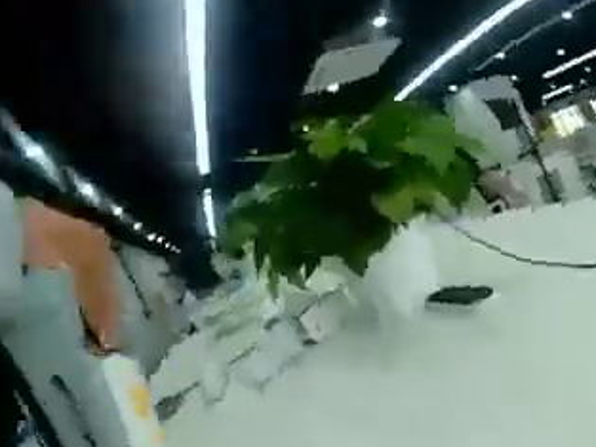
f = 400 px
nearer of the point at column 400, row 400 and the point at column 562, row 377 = point at column 562, row 377
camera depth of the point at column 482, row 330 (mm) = 261
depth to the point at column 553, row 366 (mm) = 173
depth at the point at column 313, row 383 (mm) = 467
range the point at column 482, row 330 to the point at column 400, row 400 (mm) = 83
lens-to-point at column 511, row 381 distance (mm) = 193
